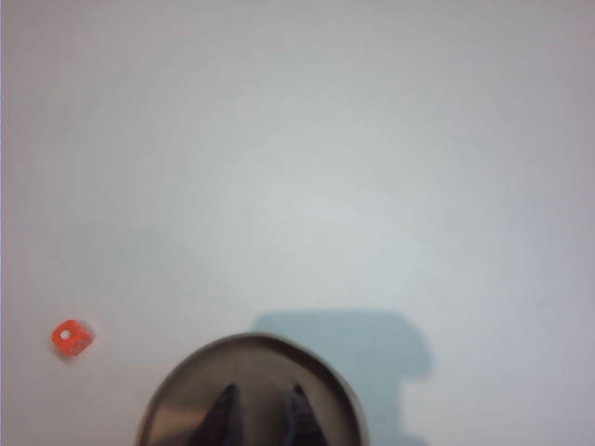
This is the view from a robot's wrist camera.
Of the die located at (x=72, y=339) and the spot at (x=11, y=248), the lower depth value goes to the die located at (x=72, y=339).
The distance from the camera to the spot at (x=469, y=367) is 0.19 m.
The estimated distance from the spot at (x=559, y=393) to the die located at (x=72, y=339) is 0.22 m.
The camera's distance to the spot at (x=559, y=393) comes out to 0.19 m.
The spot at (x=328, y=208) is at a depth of 0.23 m.
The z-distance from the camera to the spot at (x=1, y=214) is 0.23 m.
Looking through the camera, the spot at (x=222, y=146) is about 0.24 m away.
